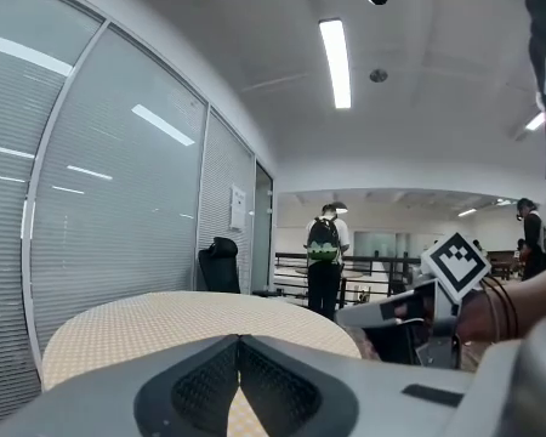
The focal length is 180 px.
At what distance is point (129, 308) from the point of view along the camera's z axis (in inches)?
21.21

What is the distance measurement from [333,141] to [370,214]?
5.918ft

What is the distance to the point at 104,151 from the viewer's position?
674 mm

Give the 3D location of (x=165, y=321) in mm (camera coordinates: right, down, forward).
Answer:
(-370, 361, 506)

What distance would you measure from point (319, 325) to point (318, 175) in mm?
3014

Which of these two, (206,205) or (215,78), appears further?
(215,78)

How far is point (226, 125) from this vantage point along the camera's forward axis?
1.88 metres

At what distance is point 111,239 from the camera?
69.0 cm

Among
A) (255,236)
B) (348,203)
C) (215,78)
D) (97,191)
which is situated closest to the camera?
(97,191)

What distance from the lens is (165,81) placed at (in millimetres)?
1069

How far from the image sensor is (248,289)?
2212 millimetres

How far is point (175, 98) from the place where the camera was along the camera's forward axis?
117.0 centimetres

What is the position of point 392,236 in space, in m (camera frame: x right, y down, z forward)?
(2.654, 0.317, 3.869)

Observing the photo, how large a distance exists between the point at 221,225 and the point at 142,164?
0.94 m

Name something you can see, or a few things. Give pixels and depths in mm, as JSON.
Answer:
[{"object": "standing person", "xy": [326, 259], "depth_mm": 1881}, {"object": "tablecloth", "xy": [168, 316], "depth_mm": 549}, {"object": "black office chair", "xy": [220, 264], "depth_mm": 1411}]

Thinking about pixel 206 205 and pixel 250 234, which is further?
pixel 250 234

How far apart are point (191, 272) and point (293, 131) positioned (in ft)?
10.77

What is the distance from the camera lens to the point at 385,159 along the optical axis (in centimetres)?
301.0
